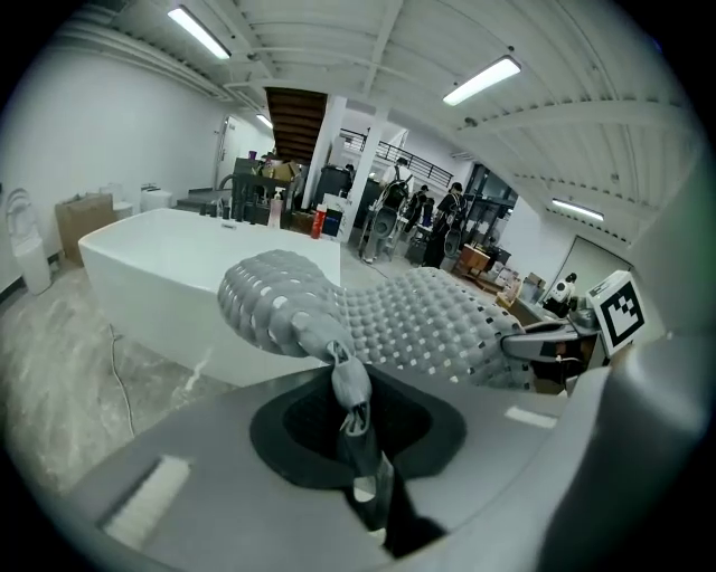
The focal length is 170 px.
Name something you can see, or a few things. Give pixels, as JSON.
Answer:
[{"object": "bath mat", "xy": [415, 321]}]

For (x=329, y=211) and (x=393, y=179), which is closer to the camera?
(x=393, y=179)

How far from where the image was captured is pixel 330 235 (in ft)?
9.132

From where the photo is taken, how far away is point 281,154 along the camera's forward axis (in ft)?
12.509

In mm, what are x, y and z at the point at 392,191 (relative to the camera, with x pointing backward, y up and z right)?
(-2085, 1248, 521)

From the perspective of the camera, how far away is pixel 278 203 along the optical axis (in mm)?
895

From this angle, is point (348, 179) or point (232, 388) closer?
point (232, 388)

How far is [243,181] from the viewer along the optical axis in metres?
2.293

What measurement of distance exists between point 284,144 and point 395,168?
3555 millimetres

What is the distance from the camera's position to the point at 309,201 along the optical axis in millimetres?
3148

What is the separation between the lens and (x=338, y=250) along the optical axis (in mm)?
963

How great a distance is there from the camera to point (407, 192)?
206.1 cm

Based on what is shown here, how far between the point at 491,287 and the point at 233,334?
17.247ft

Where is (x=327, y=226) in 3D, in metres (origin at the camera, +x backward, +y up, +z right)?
(-2.702, 0.959, -0.435)

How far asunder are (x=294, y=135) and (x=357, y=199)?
2.662m

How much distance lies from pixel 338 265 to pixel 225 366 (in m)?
0.682

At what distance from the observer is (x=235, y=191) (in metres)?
2.357

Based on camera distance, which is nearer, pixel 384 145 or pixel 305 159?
pixel 305 159
